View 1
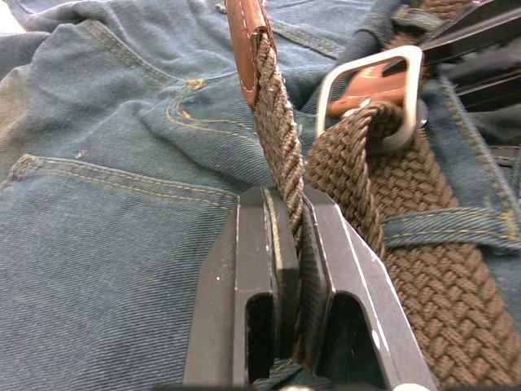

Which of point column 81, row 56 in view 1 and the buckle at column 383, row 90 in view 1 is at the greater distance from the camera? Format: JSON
{"estimate": "point column 81, row 56 in view 1"}
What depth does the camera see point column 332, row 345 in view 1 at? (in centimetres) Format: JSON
{"estimate_cm": 6.2}
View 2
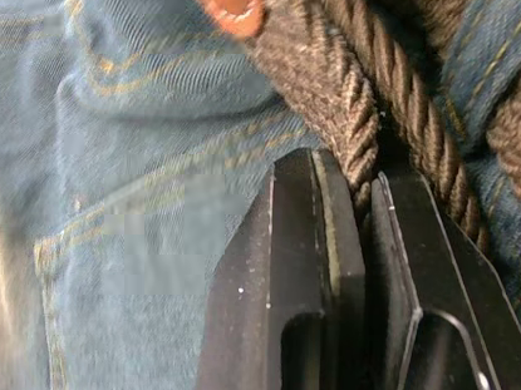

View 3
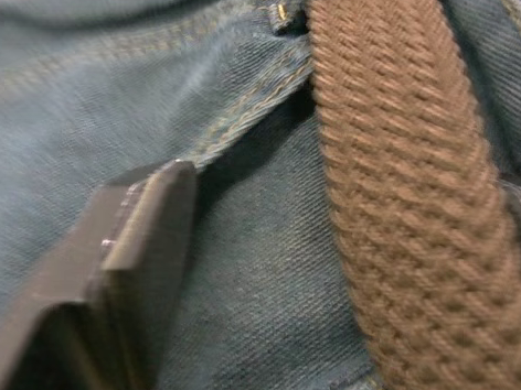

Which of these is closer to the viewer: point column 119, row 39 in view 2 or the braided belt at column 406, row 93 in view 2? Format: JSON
{"estimate": "braided belt at column 406, row 93 in view 2"}
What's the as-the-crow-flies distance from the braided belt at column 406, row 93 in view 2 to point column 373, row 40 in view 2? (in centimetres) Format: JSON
{"estimate_cm": 1.0}
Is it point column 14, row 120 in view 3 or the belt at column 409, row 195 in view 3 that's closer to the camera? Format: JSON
{"estimate": "belt at column 409, row 195 in view 3"}
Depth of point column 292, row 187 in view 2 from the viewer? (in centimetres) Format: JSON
{"estimate_cm": 7.1}
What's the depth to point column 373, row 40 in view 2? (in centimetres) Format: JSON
{"estimate_cm": 7.6}
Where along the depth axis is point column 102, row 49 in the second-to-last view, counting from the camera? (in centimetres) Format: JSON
{"estimate_cm": 12.9}
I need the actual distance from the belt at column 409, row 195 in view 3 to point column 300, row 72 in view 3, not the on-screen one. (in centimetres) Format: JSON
{"estimate_cm": 4.4}
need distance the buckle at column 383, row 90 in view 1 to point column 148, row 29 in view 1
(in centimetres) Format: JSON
{"estimate_cm": 17.9}
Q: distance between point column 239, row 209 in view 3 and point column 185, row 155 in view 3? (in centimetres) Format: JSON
{"estimate_cm": 1.9}
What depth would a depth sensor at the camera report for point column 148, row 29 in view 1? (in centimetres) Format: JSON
{"estimate_cm": 22.5}
